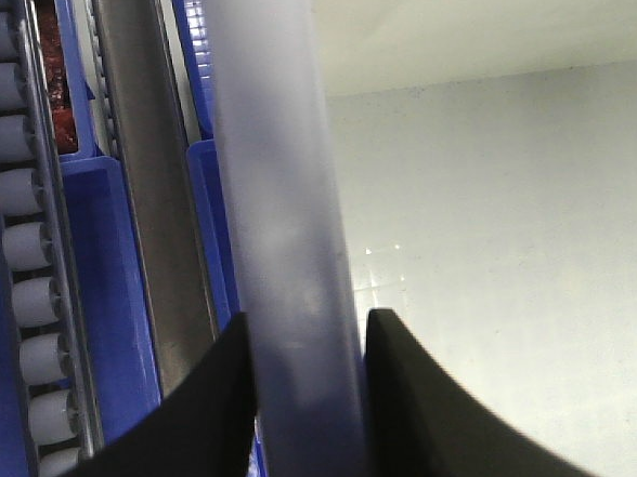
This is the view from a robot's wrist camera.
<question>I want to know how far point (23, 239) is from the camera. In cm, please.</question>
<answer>I'd say 32.9cm.</answer>
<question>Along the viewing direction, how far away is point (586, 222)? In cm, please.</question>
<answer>About 31.2cm from the camera.</answer>
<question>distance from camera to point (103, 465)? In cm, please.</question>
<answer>Roughly 6.5cm from the viewpoint.</answer>
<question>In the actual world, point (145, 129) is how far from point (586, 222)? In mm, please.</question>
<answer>About 268mm, straight-line.</answer>
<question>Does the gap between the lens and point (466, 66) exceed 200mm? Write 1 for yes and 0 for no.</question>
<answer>1</answer>
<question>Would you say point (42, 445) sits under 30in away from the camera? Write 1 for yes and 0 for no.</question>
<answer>1</answer>
